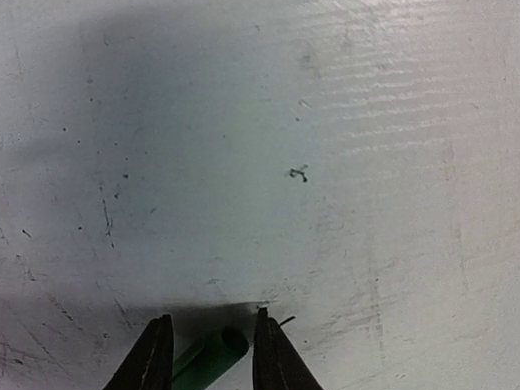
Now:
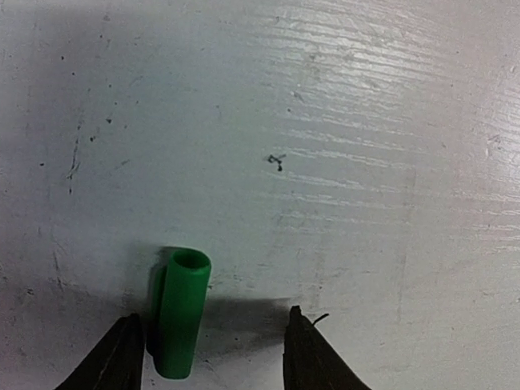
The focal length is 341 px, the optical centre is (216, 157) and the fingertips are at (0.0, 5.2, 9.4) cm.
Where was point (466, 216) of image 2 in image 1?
[518, 172]
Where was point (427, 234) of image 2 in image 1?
[478, 202]
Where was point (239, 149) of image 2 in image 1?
[258, 171]
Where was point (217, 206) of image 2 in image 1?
[251, 229]
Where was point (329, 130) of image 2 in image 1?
[346, 128]
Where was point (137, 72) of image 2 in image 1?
[135, 124]
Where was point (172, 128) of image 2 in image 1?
[186, 168]
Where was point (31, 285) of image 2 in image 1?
[105, 330]
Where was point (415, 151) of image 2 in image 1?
[445, 122]
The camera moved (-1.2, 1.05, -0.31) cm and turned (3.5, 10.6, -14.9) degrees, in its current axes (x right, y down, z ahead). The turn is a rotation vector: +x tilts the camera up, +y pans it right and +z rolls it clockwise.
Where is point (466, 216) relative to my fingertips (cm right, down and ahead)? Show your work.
In image 1: (518, 172)
Lens distortion: too large to triangulate
Estimated depth ~ 8.7 cm
Right of the camera ~ 7.9 cm
Down from the camera ~ 1.8 cm
From the fingertips = (right, down, depth) - fingertips = (7.9, 1.8, 8.7) - (0.0, 5.2, 9.4) = (7.9, -3.4, -0.7) cm
Is that point where the fingertips would close? no
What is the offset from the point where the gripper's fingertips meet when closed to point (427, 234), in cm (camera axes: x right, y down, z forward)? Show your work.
In image 1: (478, 202)
Lens distortion: too large to triangulate
Estimated depth ~ 8.8 cm
Right of the camera ~ 6.4 cm
Down from the camera ~ 2.3 cm
From the fingertips = (right, down, depth) - fingertips = (6.4, 2.3, 8.8) - (0.0, 5.2, 9.4) = (6.4, -2.9, -0.6) cm
Is that point where the fingertips would close? no
